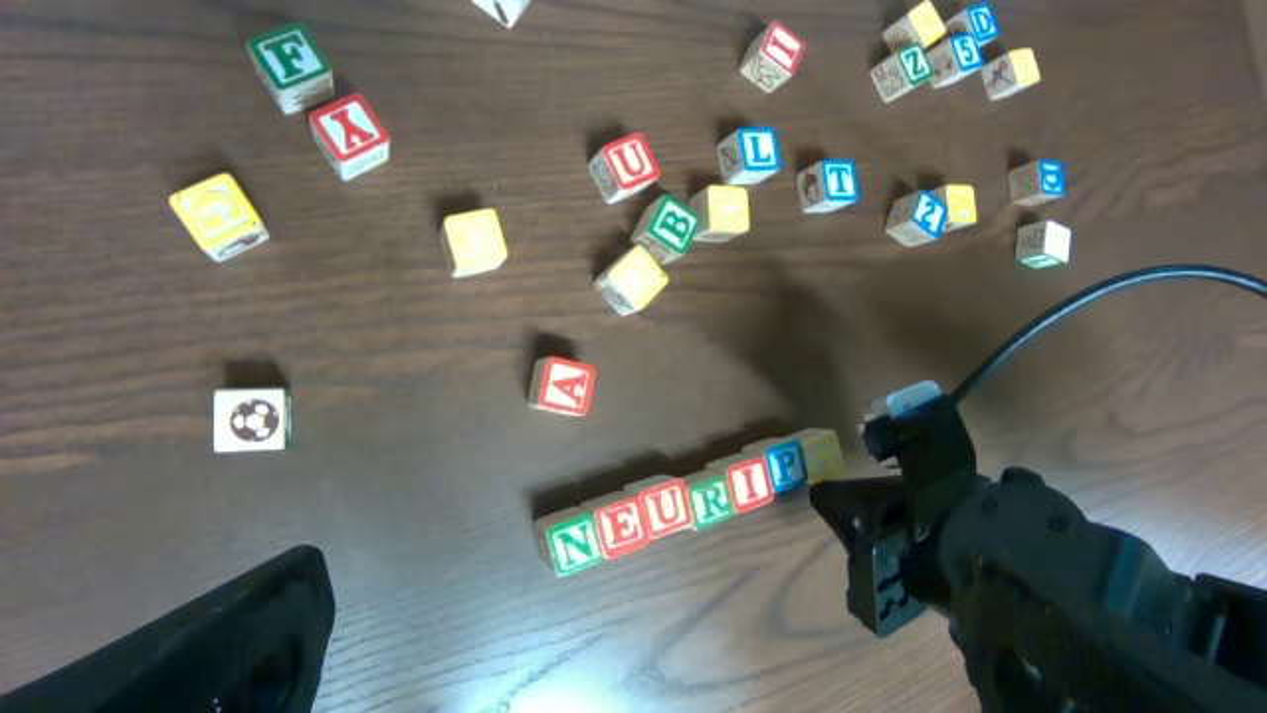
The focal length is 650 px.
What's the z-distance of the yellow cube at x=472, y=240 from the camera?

36.5 cm

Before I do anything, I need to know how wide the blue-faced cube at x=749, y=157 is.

4.2 cm

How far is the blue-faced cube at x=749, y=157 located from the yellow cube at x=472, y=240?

19.7 cm

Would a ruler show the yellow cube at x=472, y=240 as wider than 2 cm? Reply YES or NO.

YES

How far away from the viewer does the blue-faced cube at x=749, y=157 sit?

43.6 cm

